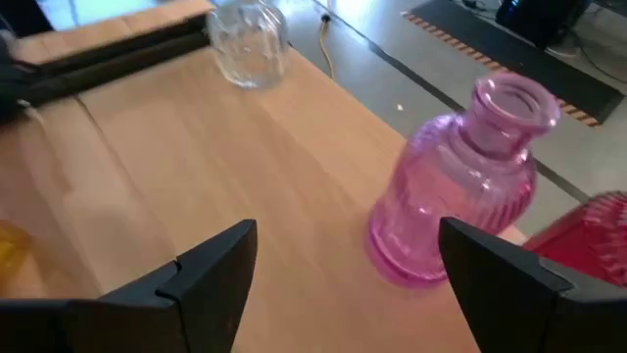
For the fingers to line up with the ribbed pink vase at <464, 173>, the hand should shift 5.6 centimetres right.
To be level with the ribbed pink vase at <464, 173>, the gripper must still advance 4.2 centimetres.
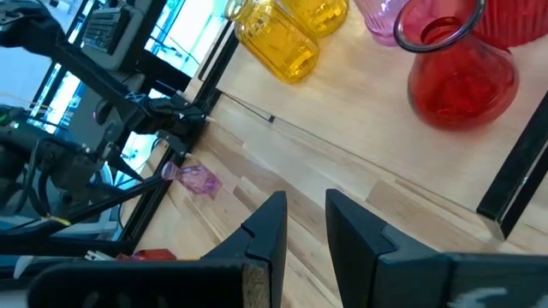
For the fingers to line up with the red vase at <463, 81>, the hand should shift 10.1 centimetres right.
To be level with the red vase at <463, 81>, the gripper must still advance 7.7 centimetres.
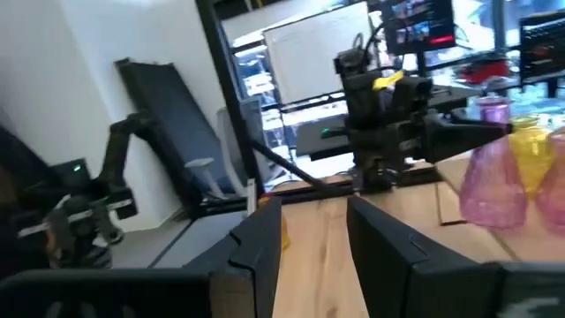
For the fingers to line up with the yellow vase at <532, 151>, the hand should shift 31.7 centimetres right.
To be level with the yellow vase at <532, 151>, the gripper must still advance 26.6 centimetres.
